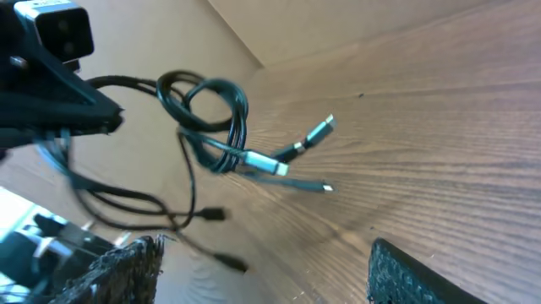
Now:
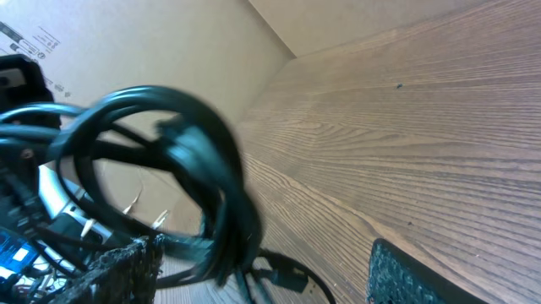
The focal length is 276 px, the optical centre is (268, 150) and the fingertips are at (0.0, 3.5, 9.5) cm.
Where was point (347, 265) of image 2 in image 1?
[314, 272]
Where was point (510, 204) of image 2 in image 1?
[460, 205]
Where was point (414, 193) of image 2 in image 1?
[376, 198]
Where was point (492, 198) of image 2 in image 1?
[444, 200]
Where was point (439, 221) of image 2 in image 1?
[398, 224]
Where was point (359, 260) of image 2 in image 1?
[325, 267]
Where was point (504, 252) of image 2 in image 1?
[455, 251]
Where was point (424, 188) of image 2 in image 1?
[385, 193]
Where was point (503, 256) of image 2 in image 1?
[454, 255]
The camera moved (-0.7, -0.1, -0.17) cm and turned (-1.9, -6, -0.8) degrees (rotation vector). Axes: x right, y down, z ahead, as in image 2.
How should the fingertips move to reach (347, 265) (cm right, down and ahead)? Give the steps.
Match in image 1: (314, 272)
Lens distortion: small
Without the rotation = (314, 272) rotated by (1.9, 6, 0.8) degrees = (342, 265)
Parallax in x = 342 - 347 = -5 px, too small to triangulate
Depth ≈ 30.3 cm
Right of the camera = (x - centre x) × depth / focal length = (347 - 268) × 30.3 / 276 = 8.7 cm
Down from the camera = (y - centre y) × depth / focal length = (265 - 150) × 30.3 / 276 = 12.6 cm
Offset = (right, down, depth) - fingertips = (8.7, 12.6, 30.3) - (0.0, 3.5, 9.5) = (8.7, 9.1, 20.8) cm
Would the fingertips close on that exact spot? no
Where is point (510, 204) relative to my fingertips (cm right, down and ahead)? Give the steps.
Match in image 1: (460, 205)
Lens distortion: small
Without the rotation = (460, 205) rotated by (1.9, 6, 0.8) degrees = (504, 203)
Parallax in x = 504 - 510 = -6 px, too small to triangulate
Depth ≈ 22.9 cm
Right of the camera ≈ 20.4 cm
Down from the camera ≈ 4.5 cm
Offset = (right, down, depth) - fingertips = (20.4, 4.5, 22.9) - (0.0, 3.5, 9.5) = (20.4, 1.0, 13.4) cm
Would the fingertips close on that exact spot? no
